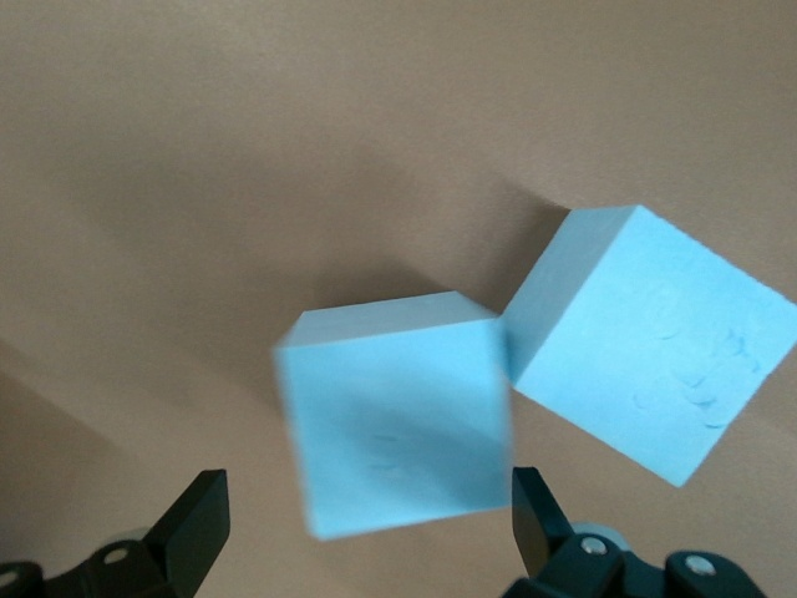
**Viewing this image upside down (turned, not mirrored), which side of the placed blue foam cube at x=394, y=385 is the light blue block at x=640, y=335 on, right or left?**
left

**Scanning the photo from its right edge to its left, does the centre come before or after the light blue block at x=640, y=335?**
after

